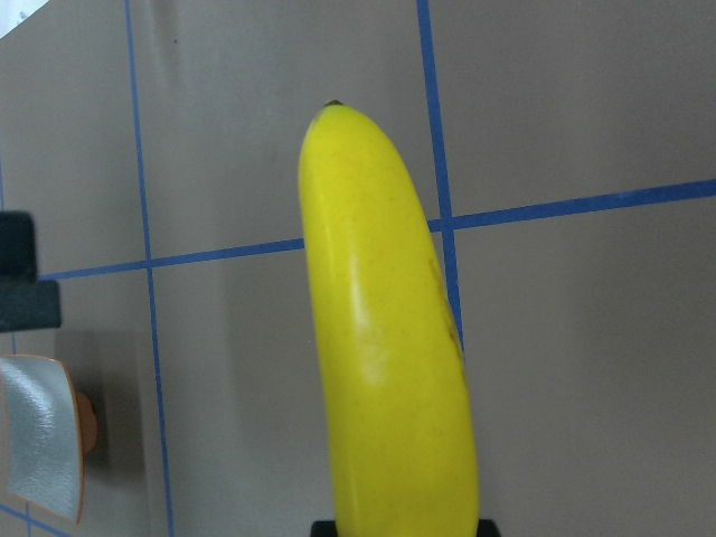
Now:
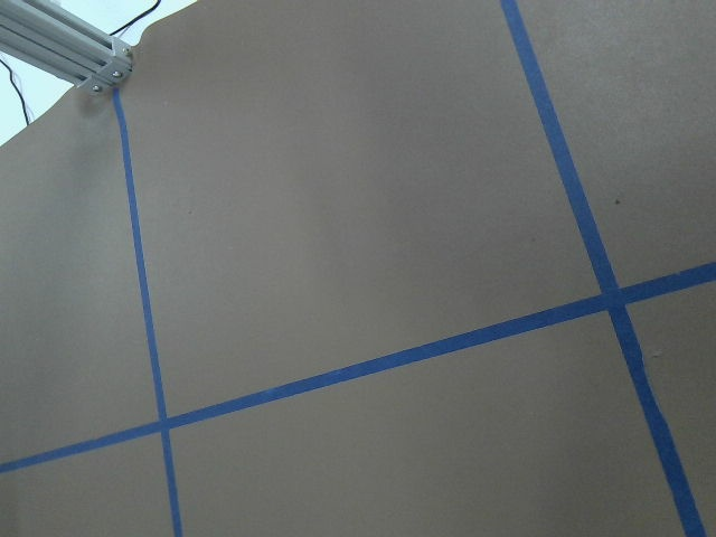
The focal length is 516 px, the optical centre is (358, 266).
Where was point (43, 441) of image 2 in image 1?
[274, 229]
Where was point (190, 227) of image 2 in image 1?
out of view
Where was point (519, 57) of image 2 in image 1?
out of view
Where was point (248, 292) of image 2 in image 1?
[602, 66]
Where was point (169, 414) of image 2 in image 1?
[454, 212]
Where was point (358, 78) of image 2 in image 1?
out of view
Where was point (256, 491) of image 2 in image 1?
[579, 310]
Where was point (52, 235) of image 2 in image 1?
out of view
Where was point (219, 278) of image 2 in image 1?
[554, 45]
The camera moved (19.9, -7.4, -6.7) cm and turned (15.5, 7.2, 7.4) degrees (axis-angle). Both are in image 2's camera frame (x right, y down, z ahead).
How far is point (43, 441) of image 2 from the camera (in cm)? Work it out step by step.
Match in image 1: (274, 229)
Lens distortion: small
Corrected for the turn = (274, 229) rotated by (-15.5, -7.2, -7.4) degrees = (208, 387)
Parallax in x = 208 − 43 = 165 px
Pixels from centre = 208 − 358 = -150 px
Depth = (focal length × move right − pixels from centre × move ahead) / parallax = (516 × 19.9 − (-150) × (-6.7)) / 165 = (10268.4 − 1005) / 165 = 9263.4 / 165 = 56.1 cm
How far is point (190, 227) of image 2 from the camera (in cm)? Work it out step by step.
Match in image 1: out of view, so can't triangulate
Estimated depth ≈ 49.2 cm
